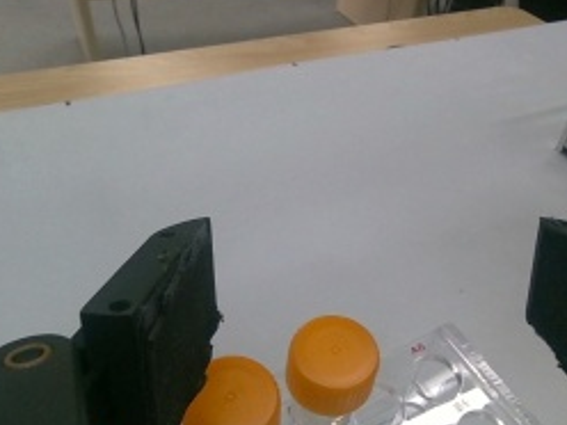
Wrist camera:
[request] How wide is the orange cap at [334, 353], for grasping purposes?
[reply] around 0.8 in
